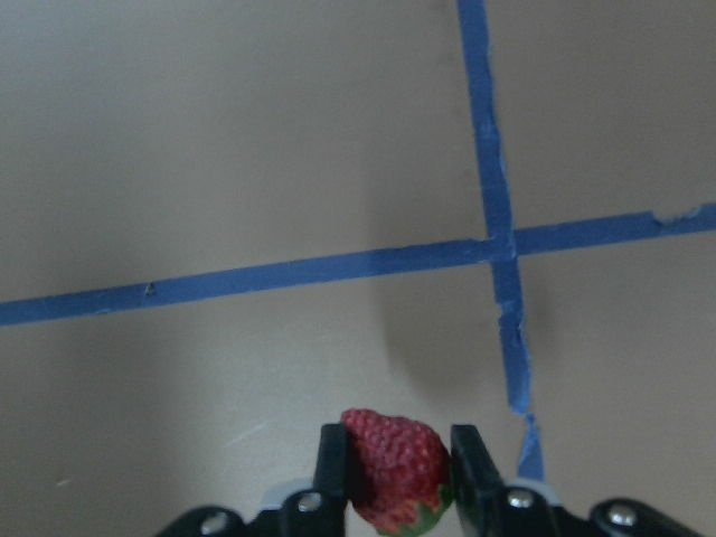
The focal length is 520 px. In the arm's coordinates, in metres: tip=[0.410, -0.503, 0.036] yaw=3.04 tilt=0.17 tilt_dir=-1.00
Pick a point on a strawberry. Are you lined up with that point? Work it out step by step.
Strawberry: at (397, 470)
Where the gripper would land: (399, 457)
Offset right in the picture ≈ 0.001 m
Offset up in the picture ≈ 0.002 m
Picture right, in the arm's axes = (cos(yaw), sin(yaw)) = (cos(3.04), sin(3.04)) = (-0.995, 0.101)
Picture up, in the arm's axes = (-sin(yaw), cos(yaw)) = (-0.101, -0.995)
Move = offset right × picture right + offset up × picture up = 0.001 × (-0.995, 0.101) + 0.002 × (-0.101, -0.995) = (-0.001, -0.002) m
Goal = tip + move = (0.410, -0.503) + (-0.001, -0.002) = (0.409, -0.505) m
Distance to move = √((-0.001)² + (-0.002)²) = 0.002 m
Lined up (within 0.02 m)? 0.002 < 0.02, so yes
